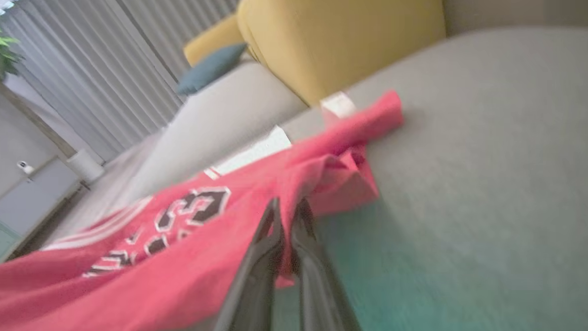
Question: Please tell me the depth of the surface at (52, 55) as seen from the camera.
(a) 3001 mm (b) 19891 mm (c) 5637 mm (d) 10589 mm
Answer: (a) 3001 mm

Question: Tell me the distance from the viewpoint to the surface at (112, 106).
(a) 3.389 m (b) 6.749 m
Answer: (a) 3.389 m

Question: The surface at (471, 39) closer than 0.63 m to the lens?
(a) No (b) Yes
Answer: (b) Yes

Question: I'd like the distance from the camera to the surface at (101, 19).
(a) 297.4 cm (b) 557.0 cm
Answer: (a) 297.4 cm

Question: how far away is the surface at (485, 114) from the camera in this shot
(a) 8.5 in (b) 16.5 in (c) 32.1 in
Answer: (a) 8.5 in

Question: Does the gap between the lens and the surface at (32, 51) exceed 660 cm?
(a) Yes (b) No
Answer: (b) No

